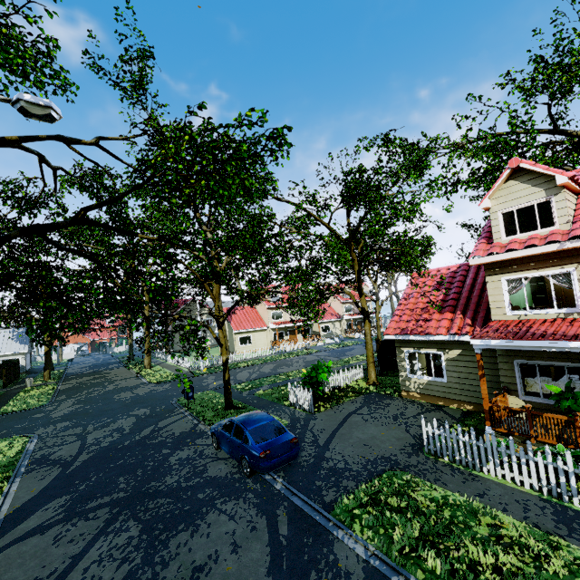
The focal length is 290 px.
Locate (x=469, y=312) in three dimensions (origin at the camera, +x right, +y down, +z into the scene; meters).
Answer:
(7.88, 0.97, 12.71)

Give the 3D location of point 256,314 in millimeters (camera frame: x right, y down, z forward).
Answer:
(-4994, 3626, 43781)

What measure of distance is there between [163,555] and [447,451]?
333 inches

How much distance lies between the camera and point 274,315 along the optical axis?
1674 inches

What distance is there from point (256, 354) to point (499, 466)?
3028cm

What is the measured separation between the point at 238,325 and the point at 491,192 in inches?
1340

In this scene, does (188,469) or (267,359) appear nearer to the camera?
(188,469)

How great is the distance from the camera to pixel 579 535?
585 centimetres

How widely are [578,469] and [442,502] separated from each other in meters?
3.08

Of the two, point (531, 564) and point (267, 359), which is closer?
point (531, 564)

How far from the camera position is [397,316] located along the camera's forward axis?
15.7m

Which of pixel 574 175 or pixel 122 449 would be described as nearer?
pixel 574 175

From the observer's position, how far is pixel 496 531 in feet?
20.2

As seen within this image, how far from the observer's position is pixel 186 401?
19000mm

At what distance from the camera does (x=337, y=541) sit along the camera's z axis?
254 inches

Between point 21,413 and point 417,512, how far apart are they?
25.3m

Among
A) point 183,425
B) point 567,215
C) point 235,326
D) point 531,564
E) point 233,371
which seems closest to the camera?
point 531,564

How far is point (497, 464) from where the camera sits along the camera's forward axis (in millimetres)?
7875

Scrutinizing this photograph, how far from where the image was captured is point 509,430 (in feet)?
30.0

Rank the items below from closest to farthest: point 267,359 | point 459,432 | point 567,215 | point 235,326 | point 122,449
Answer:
point 459,432 → point 567,215 → point 122,449 → point 267,359 → point 235,326

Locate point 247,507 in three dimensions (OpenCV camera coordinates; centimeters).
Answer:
(-114, 589, 787)

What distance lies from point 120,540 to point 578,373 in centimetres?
1915

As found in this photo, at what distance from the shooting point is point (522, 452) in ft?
24.4
